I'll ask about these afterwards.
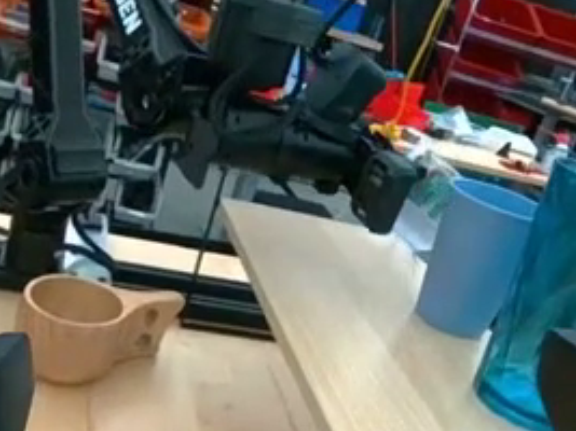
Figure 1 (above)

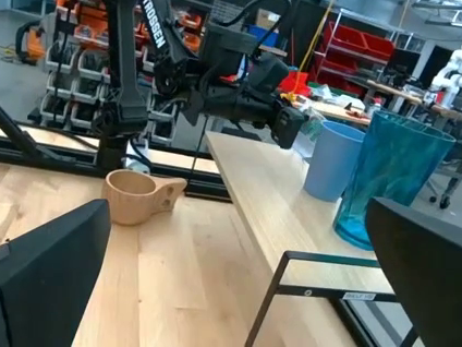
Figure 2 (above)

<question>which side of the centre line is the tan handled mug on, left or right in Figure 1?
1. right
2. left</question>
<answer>2</answer>
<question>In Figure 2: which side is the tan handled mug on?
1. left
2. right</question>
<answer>1</answer>
